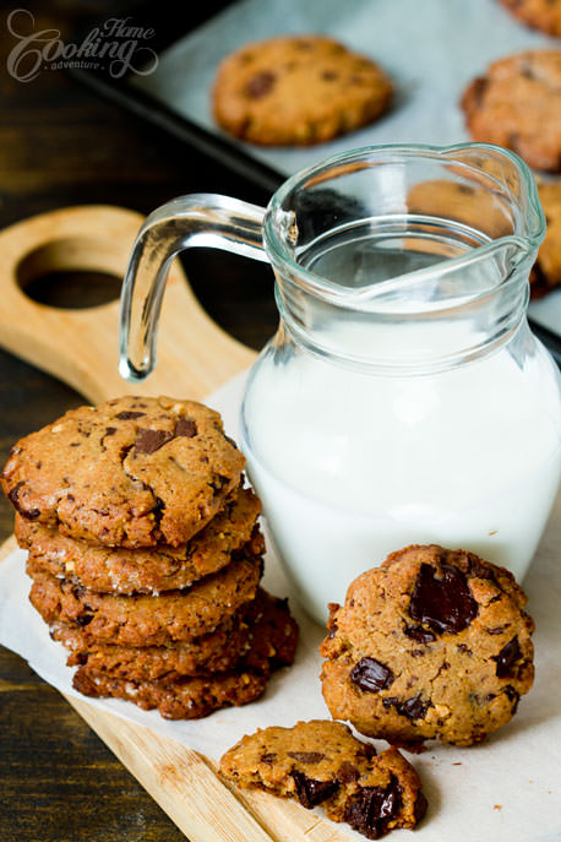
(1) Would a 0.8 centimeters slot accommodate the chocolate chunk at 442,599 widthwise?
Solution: No
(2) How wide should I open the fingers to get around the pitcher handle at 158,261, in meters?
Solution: Probably around 0.041 meters.
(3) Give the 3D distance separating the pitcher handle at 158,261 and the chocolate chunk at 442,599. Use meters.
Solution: About 0.140 meters apart.
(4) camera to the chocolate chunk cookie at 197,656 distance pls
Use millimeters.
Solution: Depth: 510 millimeters.
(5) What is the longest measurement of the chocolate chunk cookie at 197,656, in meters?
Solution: My estimate is 0.073 meters.
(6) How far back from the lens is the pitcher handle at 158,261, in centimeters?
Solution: 52.1 centimeters, roughly.
